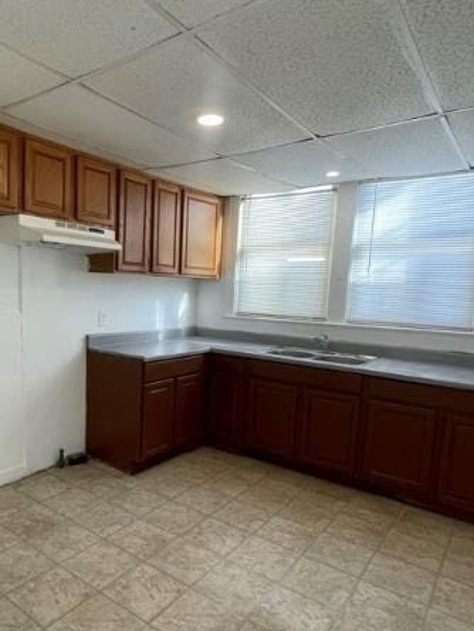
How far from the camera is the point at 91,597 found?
5.98 ft

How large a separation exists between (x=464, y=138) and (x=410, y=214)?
3.08 ft

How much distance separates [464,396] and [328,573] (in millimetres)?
1395

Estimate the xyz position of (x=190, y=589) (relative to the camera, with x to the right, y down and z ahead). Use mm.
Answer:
(-226, 1315, 1970)

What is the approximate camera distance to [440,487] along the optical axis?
2.95 meters

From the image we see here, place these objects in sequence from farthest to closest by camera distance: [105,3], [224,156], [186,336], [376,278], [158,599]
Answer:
[186,336] > [376,278] > [224,156] > [158,599] > [105,3]

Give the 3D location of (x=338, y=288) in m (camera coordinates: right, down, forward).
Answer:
(0.84, -0.20, 3.95)

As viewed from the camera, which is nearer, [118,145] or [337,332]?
[118,145]

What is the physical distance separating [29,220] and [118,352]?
3.96ft

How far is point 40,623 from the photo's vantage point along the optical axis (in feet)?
5.36

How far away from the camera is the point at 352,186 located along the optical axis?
3.87 metres

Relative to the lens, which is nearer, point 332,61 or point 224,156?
point 332,61

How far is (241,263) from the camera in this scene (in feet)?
14.5

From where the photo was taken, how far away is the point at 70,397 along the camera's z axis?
3299 millimetres

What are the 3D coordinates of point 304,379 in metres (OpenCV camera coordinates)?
(0.49, 0.51, 3.41)

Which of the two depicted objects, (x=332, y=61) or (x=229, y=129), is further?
(x=229, y=129)

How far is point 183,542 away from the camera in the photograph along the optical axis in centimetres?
235

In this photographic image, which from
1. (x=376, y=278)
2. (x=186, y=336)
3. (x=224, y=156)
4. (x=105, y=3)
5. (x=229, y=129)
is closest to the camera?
(x=105, y=3)

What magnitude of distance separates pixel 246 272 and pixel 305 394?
1.50 m

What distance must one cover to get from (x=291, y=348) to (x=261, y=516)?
1.72 metres

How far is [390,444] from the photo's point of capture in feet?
10.2

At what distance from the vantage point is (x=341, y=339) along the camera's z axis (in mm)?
3923

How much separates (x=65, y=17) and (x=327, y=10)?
0.87m
